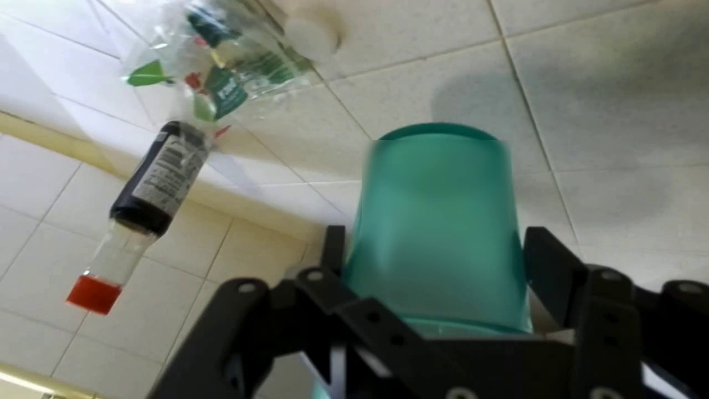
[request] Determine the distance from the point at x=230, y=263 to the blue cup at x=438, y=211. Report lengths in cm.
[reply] 45.8 cm
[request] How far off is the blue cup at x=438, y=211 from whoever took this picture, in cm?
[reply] 14.0 cm
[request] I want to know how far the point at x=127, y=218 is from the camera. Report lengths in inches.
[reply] 13.1 in
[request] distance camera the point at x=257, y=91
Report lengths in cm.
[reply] 28.0 cm
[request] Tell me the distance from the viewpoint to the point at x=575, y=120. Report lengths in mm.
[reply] 220 mm
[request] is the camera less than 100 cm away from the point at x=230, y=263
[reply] Yes
